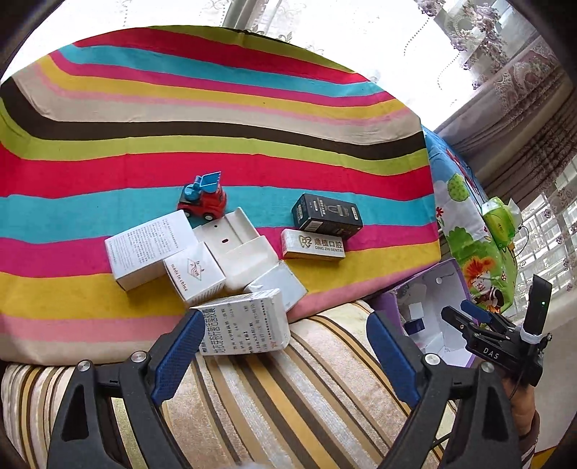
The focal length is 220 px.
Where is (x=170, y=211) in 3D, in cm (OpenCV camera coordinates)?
(-13.0, -4.3, 22.8)

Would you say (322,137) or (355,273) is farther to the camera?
(322,137)

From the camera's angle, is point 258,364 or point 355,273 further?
point 355,273

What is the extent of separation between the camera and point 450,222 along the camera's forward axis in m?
0.53

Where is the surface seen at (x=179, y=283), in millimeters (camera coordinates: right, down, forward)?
(-83, 27, 161)

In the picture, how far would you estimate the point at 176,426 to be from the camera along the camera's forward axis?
9.9cm

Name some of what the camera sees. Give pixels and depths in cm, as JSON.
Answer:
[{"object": "black box", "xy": [326, 217], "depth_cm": 26.0}, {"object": "striped cloth", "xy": [216, 108], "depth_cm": 34.8}, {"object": "striped cushion", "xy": [296, 404], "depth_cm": 13.0}, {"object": "cream dental box", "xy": [314, 245], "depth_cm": 26.2}, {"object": "open white tray", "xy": [238, 249], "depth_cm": 21.4}, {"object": "toy truck", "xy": [204, 200], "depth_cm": 22.0}]

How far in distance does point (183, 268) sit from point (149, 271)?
3.8cm

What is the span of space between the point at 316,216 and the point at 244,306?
5.73 inches

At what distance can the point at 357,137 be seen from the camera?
470mm

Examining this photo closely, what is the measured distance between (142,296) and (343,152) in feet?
1.46

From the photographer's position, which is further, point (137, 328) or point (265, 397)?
point (137, 328)

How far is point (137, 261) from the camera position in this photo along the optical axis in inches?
6.24

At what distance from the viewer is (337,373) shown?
15.7 cm

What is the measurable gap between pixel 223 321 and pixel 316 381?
0.282 ft

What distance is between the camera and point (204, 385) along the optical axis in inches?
5.44

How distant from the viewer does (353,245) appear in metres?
0.31

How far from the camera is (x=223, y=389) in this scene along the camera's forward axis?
13.7 cm
